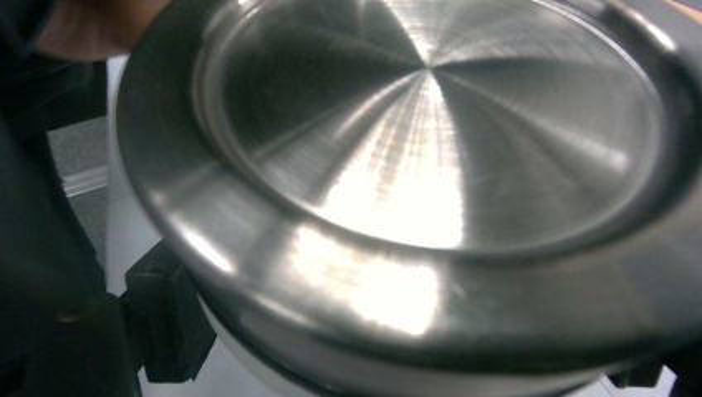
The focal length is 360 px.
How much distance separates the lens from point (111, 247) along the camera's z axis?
0.215 meters

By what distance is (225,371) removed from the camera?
166 millimetres
